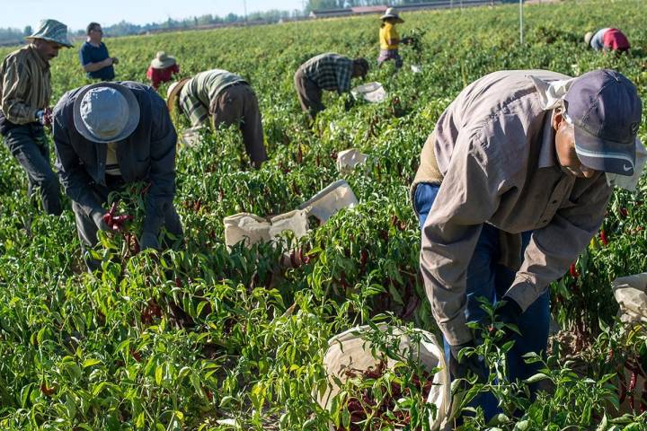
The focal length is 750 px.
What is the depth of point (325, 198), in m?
4.594
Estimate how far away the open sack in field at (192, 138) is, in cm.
684.0
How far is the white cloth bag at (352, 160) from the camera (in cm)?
574.2
